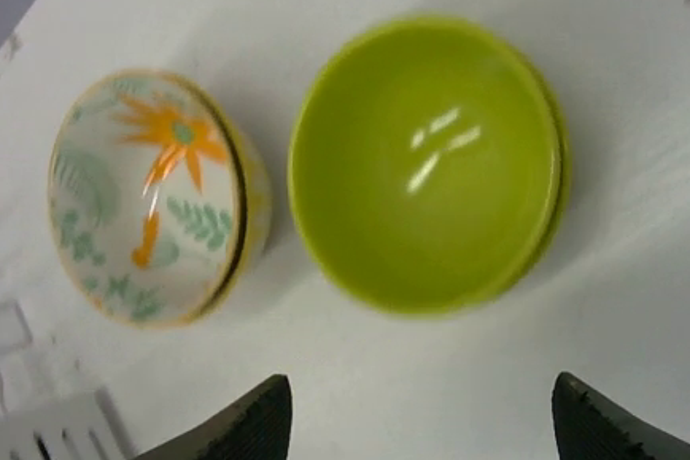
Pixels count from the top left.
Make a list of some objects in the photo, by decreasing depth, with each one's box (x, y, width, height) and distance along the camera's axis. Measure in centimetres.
- white floral bowl: [48, 70, 224, 256], 34.3 cm
- green bowl: [289, 16, 274, 298], 27.4 cm

